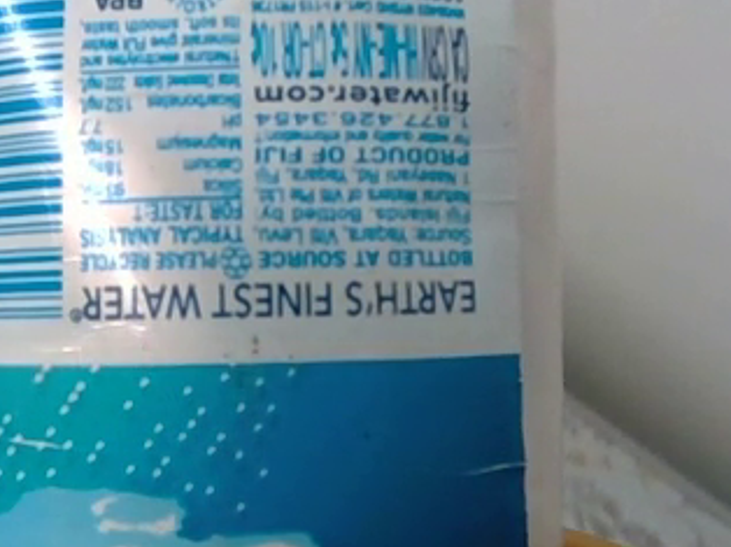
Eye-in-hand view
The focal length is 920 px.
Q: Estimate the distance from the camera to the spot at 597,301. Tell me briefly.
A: Looks like 0.620 m.
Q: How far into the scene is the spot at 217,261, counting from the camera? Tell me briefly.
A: About 0.056 m from the camera.
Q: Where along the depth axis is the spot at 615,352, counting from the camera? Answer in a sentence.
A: It's about 0.622 m away.
